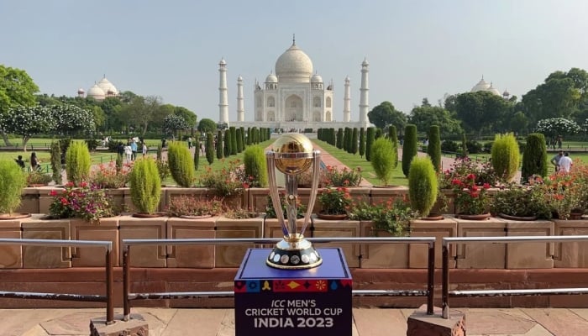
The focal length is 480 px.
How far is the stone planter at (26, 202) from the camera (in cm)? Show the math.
Edges: (27, 187), (27, 213)
Real size ≈ 27.9 cm
Size in pixels = 213 - 187 = 26 px
Distance = focal length · real size / size in pixels = 480 · 27.9 / 26 = 515.1 cm
